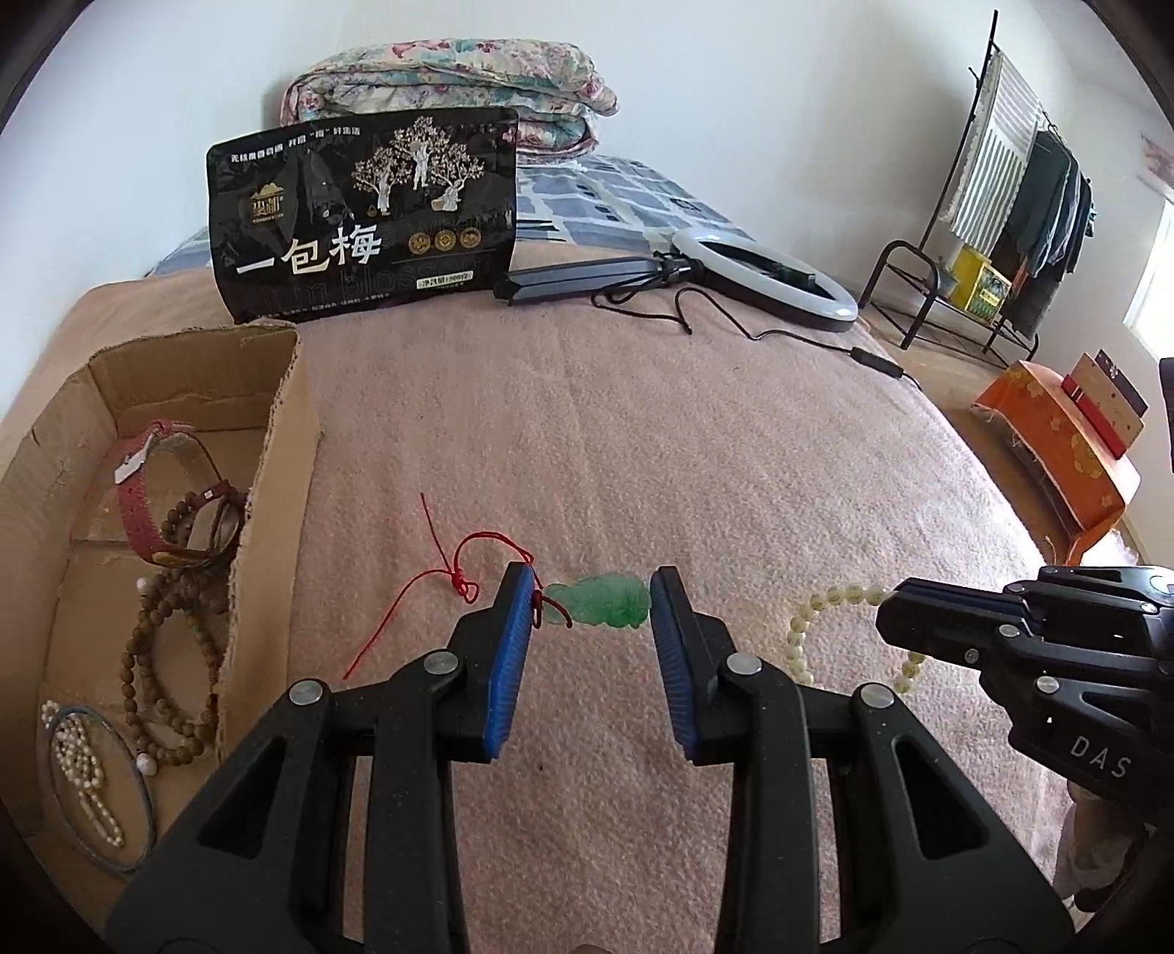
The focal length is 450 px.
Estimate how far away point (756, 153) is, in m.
1.309
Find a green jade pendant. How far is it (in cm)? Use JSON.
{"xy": [600, 601], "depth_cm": 11.6}
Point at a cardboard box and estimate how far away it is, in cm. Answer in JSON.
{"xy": [274, 470], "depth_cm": 12.9}
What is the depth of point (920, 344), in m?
1.563
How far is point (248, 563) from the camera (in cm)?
9.9
